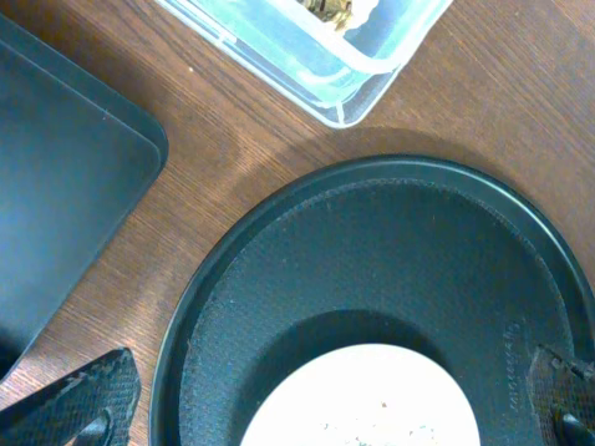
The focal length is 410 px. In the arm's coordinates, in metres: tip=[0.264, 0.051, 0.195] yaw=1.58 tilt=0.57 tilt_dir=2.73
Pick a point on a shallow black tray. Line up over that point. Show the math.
Shallow black tray: pixel (395, 253)
Going straight down, the gripper lands at: (263, 287)
Gap right in the picture ≈ 0.102 m
Gap up in the picture ≈ 0.026 m
Picture right, in the arm's axes = (cos(yaw), sin(yaw)) = (cos(1.58), sin(1.58)) = (-0.009, 1.000)
Picture up, in the arm's axes = (-sin(yaw), cos(yaw)) = (-1.000, -0.009)
Move = gap right × picture right + gap up × picture up = 0.102 × (-0.009, 1.000) + 0.026 × (-1.000, -0.009) = (-0.027, 0.102) m
Goal = tip + move = (0.264, 0.051) + (-0.027, 0.102) = (0.237, 0.153) m
Length of the move = √((-0.027)² + 0.102²) = 0.106 m
Lined up to begin with (within 0.02 m)? 0.106 ≥ 0.02, so no
